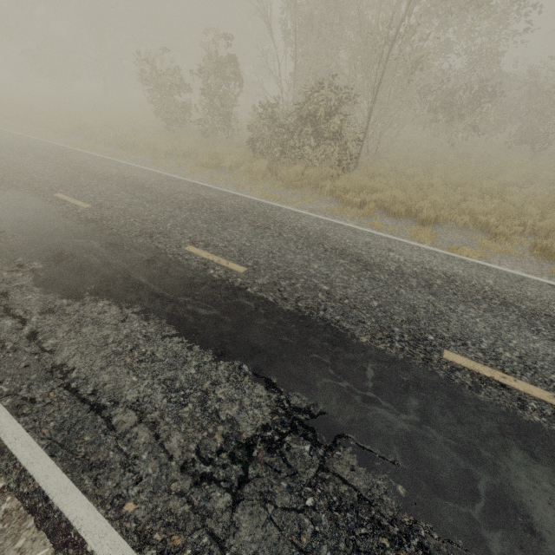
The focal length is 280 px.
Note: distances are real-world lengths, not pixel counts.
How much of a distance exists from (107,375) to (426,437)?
3.74 meters

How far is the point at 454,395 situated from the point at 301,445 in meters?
2.02

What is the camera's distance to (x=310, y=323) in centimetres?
425

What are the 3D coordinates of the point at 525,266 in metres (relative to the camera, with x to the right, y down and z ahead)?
(5.95, -0.26, 6.67)

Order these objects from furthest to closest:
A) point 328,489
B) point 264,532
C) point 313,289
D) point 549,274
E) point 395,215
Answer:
point 395,215 > point 549,274 > point 313,289 > point 328,489 > point 264,532

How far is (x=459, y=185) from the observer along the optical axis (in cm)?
1159

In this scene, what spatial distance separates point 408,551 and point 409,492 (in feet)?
1.38

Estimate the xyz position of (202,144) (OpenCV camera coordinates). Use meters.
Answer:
(-4.00, -7.09, 14.78)

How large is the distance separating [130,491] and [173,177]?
9635 millimetres

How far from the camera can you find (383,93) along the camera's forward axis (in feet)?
37.4

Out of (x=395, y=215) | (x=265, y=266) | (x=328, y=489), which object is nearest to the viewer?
(x=328, y=489)

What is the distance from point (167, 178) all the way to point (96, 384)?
8292 mm

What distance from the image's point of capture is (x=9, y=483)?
8.54 ft

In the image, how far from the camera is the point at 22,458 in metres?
2.70

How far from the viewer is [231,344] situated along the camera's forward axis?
385 centimetres

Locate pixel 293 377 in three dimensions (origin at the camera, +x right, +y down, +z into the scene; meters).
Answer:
(0.20, 1.26, 3.48)

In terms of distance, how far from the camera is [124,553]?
2209mm

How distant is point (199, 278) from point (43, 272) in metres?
2.76

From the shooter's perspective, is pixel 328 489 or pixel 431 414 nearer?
pixel 328 489

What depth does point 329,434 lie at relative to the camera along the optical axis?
9.74 feet

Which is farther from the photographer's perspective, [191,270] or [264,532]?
[191,270]

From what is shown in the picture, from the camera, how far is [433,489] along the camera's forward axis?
261cm

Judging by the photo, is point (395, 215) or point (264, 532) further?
point (395, 215)
